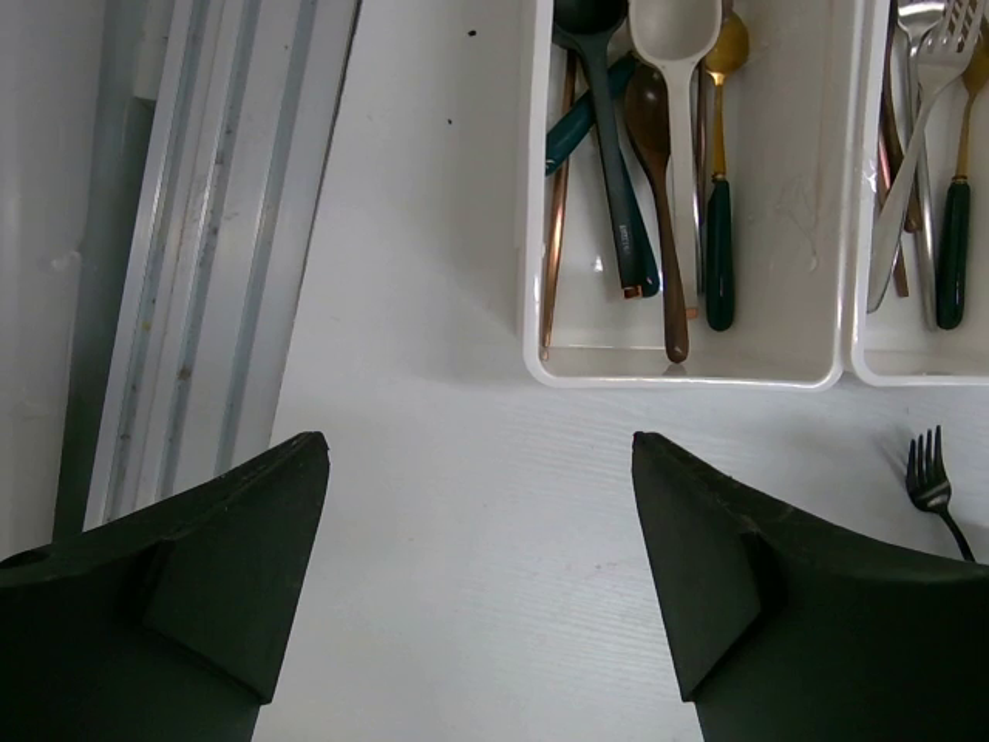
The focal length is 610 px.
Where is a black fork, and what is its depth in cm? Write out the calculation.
Location: (929, 487)
Endpoints: (914, 504), (951, 494)
Size in pixels = sqrt((951 - 914)^2 + (504 - 494)^2) = 38 px
True size: about 2.4 cm
Depth = focal length * true size / size in pixels = 610 * 2.4 / 38 = 38.5 cm
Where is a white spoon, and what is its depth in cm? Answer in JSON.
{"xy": [674, 31], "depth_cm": 30.0}
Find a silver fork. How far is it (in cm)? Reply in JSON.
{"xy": [943, 57], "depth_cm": 34.5}
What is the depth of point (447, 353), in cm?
33.8
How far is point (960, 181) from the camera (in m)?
0.340
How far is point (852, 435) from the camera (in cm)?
36.4
